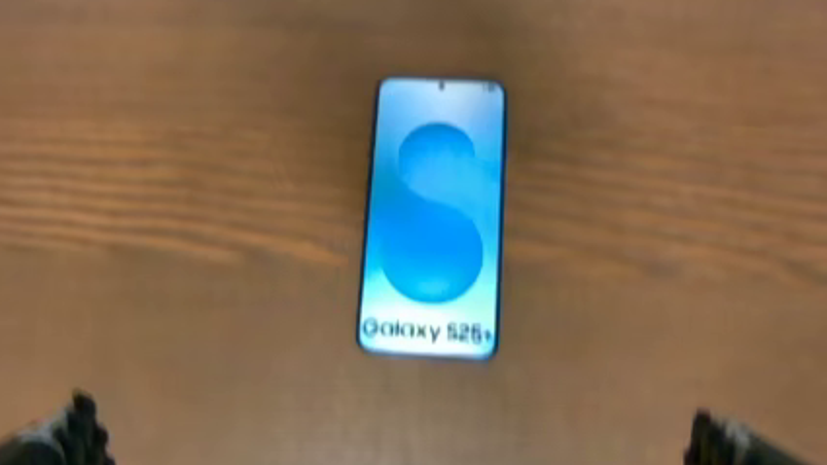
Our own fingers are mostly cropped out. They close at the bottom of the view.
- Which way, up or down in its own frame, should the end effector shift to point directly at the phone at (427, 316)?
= Down
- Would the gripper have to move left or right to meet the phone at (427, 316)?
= right
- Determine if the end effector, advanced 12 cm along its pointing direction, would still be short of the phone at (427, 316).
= Yes
